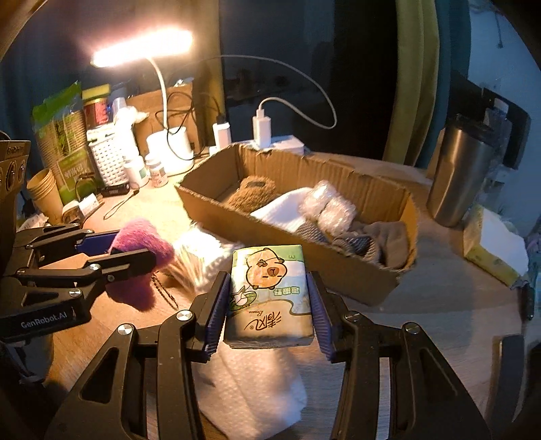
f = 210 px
What's the grasp width for the tissue pack @ (268, 290)? A rough figure will do. Use a full sentence.
Answer:
Width-wise, the tissue pack @ (268, 290) comes in at 42 mm.
If you measured from the camera, would the brown plush @ (250, 196) or the tissue pack @ (268, 290) be closer? Use a full sentence.
Answer:
Comparing the brown plush @ (250, 196) and the tissue pack @ (268, 290), the smaller distance from the camera belongs to the tissue pack.
In three-dimensional space, how far apart are the brown plush @ (250, 196) and the open cardboard box @ (365, 277)? A rough figure will do. Use a full sentence.
Answer:
The 3D distance between the brown plush @ (250, 196) and the open cardboard box @ (365, 277) comes to 161 mm.
I want to know how far the white paper towel @ (250, 382) is from the tissue pack @ (268, 290). A rough figure will do. Use a full sentence.
Answer:
The distance from the white paper towel @ (250, 382) to the tissue pack @ (268, 290) is 84 mm.
